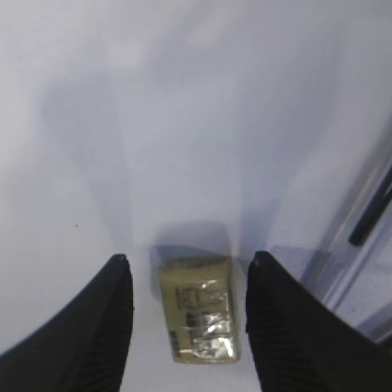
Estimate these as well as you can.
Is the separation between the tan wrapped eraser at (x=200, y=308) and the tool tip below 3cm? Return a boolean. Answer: true
